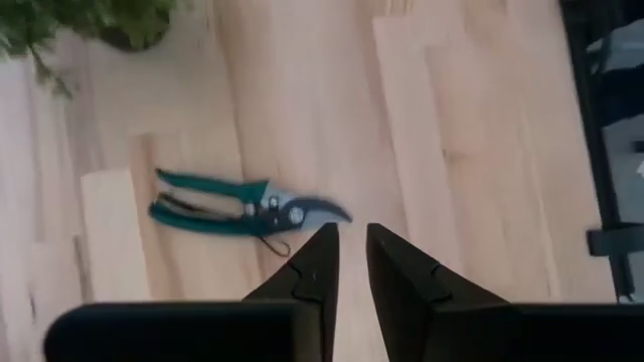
distance from camera to the point at [162, 131]? In inches, please. Round it. Say it as you would aloud.
Eleven inches
How far away from the viewer does the point at [75, 42] sit? In inches, please. Round it. Say it as you would aloud.
Eleven inches
For my depth test, please say which of the point at [228, 337] and the point at [45, 87] is the farther object.
The point at [45, 87]
How far into the scene is the point at [524, 93], counting from the camera? In inches, please. Round it. Say it as you would aloud.
Thirteen inches
Work out how far the point at [597, 65] is from the camera's viewpoint. In inches, please. Round it. Say it as you would aloud.
Thirteen inches
What is the Euclidean distance between the point at [524, 93] and the point at [228, 337]? In inches, please. Round it. Say it as you would aloud.
Fourteen inches
distance from the point at [45, 87] to the point at [75, 42]? In inches, please. Round it. Say it as you would aloud.
Two inches
